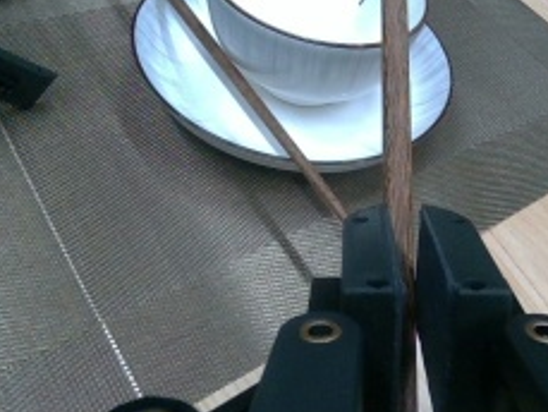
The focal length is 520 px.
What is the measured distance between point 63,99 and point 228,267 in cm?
13.5

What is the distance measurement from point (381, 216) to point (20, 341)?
0.18 metres

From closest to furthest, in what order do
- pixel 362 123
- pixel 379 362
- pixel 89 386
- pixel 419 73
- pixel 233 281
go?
1. pixel 379 362
2. pixel 89 386
3. pixel 233 281
4. pixel 362 123
5. pixel 419 73

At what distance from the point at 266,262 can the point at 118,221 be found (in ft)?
0.23

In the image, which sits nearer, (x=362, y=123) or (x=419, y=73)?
(x=362, y=123)

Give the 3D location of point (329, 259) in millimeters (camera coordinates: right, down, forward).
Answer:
(28, 26, 254)

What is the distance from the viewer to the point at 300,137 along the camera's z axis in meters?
0.29

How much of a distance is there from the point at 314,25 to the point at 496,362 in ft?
0.82

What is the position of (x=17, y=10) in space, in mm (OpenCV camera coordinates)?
(-150, -116, 339)

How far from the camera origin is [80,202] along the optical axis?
261mm

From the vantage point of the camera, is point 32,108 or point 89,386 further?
point 32,108

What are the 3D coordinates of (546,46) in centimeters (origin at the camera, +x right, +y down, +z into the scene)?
(21.7, -12.7, 39.0)

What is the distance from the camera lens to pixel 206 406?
0.687 feet

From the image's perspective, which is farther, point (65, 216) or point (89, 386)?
point (65, 216)

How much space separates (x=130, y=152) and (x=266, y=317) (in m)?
0.12

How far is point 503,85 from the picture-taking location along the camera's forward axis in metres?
0.35

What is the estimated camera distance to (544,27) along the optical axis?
405mm

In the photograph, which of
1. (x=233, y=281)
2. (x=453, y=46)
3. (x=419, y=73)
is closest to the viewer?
(x=233, y=281)

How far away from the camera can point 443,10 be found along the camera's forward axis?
1.312 ft

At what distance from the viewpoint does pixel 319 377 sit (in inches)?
2.44

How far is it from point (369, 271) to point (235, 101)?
0.771 feet

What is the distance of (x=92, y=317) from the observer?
0.23 metres

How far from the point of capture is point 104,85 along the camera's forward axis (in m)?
0.31
